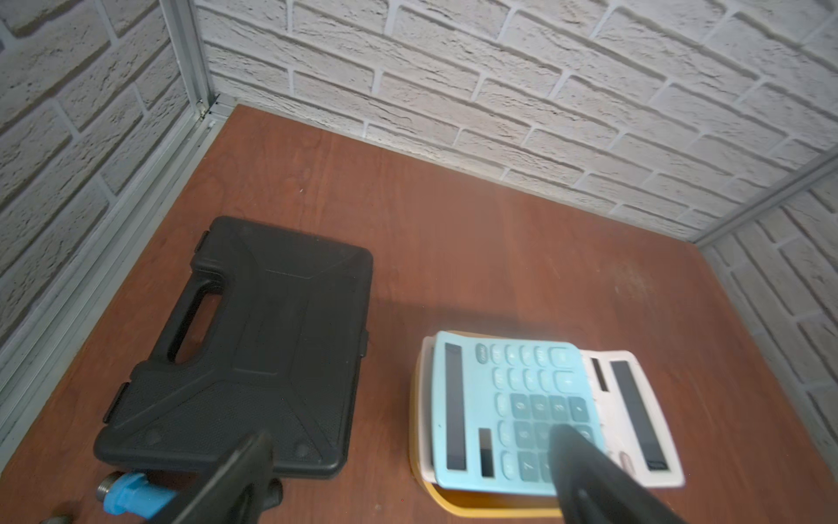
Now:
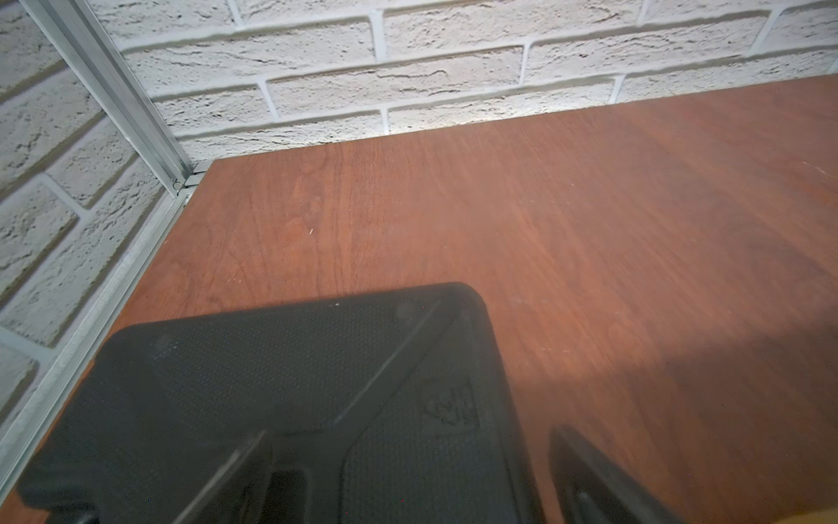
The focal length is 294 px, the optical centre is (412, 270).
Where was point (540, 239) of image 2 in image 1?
[418, 243]
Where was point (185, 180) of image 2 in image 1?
[209, 105]
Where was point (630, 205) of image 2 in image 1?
[466, 243]
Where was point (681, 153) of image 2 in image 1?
[507, 227]
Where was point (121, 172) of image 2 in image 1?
[169, 86]
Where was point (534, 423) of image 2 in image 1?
[379, 312]
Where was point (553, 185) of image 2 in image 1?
[439, 218]
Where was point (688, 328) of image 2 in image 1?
[453, 301]
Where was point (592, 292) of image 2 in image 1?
[426, 275]
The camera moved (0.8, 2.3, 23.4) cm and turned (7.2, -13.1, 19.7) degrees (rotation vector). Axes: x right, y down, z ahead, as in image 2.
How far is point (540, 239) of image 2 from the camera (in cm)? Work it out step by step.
In image 1: (418, 243)
Lens distortion: small
Without the rotation = (418, 243) rotated by (-7.2, 13.1, -19.7) degrees = (482, 267)
Parallax in x = 482 - 540 = -58 px
Pixels from centre = 482 - 412 = 70 px
Depth = (focal length × move right - pixels from centre × move ahead) / parallax = (294 × 0.8 - 70 × 23.4) / (-58) = (235.2 - 1638) / (-58) = -1402.8 / (-58) = 24.2 cm
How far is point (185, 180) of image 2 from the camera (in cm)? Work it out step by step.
In image 1: (209, 105)
Lens distortion: small, but non-square pixels can throw off triangulation
Depth by eye ≈ 39.1 cm
